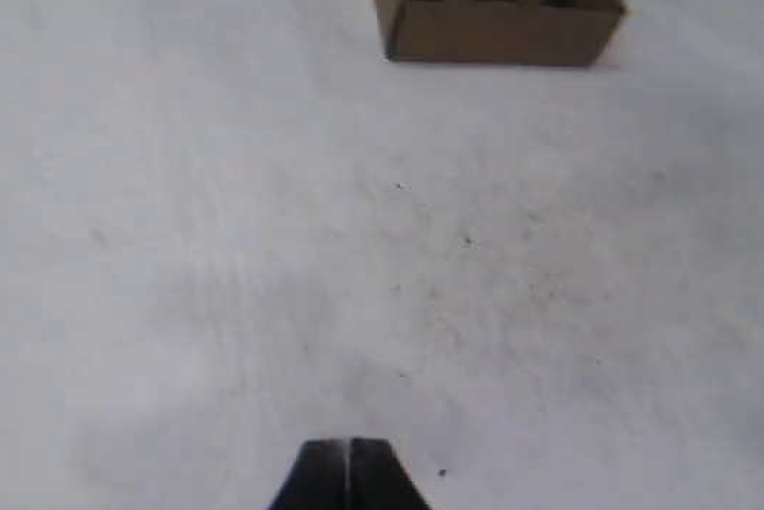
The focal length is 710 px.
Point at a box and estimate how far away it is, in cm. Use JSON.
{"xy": [493, 32], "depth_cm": 47.9}
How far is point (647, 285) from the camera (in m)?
0.431
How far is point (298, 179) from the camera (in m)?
0.428
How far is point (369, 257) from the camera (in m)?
0.411
